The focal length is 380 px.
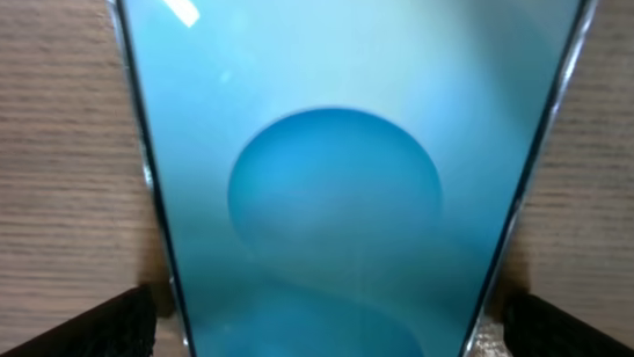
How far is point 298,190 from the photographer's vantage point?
7.7cm

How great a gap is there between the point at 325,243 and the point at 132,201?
44mm

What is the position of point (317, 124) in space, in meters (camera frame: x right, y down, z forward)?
(0.000, -0.010, 0.071)

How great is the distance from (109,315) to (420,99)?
7.7cm

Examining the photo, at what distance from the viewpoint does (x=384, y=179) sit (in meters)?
0.076

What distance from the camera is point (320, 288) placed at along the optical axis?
0.088 m

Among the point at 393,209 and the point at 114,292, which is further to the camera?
the point at 114,292

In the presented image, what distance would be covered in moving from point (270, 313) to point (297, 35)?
65 mm

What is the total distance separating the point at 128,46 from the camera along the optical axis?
6.9 centimetres

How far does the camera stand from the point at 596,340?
66 mm

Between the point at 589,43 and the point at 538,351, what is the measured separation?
0.066 metres

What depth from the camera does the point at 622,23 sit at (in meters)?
0.063

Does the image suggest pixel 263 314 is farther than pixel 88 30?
Yes

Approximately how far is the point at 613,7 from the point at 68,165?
0.110m

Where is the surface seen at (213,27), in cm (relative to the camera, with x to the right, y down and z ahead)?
(-1.8, -2.6, 6.5)

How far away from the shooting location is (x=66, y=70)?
7.3 centimetres

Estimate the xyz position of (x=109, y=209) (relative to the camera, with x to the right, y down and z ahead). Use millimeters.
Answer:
(-47, 7, 88)

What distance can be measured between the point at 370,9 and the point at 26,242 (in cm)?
9.6

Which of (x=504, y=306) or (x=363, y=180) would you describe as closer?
(x=363, y=180)

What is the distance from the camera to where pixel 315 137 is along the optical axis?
0.072 m

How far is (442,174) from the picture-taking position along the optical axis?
0.075 m
